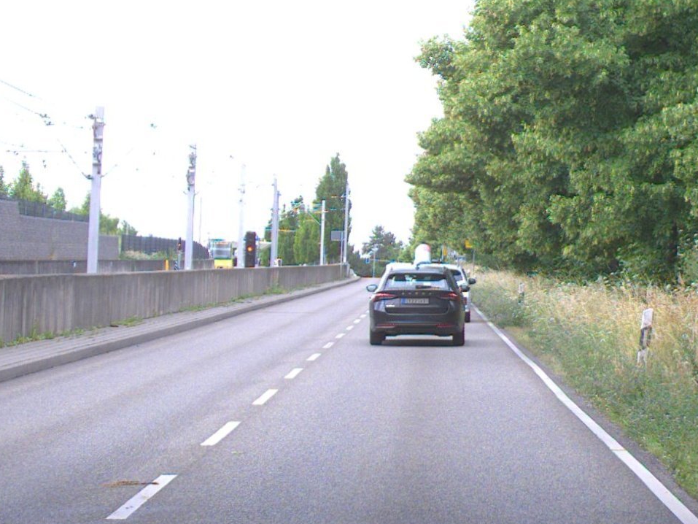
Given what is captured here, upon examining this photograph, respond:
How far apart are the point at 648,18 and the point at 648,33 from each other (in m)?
0.31

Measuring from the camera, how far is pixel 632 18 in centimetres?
3986

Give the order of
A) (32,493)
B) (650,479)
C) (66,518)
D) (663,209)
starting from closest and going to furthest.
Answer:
(66,518), (32,493), (650,479), (663,209)

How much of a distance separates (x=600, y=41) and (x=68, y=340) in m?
9.53

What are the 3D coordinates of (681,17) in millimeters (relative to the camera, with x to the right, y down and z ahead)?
(5282, -3853, 39620)

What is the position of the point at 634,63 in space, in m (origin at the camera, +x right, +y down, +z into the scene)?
(4.49, -3.10, 39.22)

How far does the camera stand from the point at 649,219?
130 feet

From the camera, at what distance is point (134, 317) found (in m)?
49.7

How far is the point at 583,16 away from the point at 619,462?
21.0 m

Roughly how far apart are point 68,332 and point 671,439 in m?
22.1

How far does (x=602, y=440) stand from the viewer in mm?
21703

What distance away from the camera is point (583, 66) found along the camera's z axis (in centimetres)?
3897

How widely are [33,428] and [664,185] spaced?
18160 mm

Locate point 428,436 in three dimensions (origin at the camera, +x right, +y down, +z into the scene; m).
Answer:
(0.70, 1.53, 22.09)

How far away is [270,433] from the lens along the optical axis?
22.2 m

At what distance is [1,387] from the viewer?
29256mm

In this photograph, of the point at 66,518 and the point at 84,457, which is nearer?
the point at 66,518

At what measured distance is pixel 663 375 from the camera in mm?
24673

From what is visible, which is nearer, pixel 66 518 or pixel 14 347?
pixel 66 518

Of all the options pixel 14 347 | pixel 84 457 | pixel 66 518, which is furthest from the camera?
pixel 14 347

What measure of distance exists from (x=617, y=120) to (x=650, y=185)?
185 cm

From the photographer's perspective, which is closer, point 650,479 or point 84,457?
point 650,479

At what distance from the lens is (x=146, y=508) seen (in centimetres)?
1553
